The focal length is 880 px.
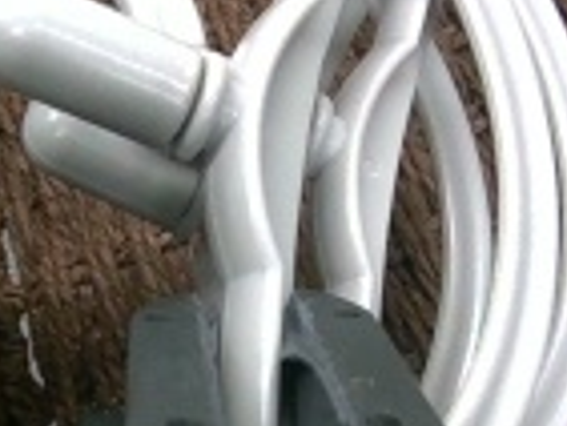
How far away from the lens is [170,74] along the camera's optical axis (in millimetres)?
87

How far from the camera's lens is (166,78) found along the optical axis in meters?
0.09

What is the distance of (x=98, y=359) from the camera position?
7.25 inches

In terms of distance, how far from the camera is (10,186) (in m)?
0.21

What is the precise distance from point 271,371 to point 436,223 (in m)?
0.11

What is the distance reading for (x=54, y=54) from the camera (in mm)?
80

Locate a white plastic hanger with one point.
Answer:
(251, 407)

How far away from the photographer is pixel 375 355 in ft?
0.30

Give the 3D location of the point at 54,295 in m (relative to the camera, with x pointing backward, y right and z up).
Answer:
(-0.193, -0.052, -0.019)

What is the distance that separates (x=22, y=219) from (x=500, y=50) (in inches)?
4.75

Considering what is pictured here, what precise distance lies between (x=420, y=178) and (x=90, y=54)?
129 mm

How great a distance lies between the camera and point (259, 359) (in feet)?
0.30

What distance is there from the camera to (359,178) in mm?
114

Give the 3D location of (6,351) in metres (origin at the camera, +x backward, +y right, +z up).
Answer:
(-0.181, -0.060, -0.030)
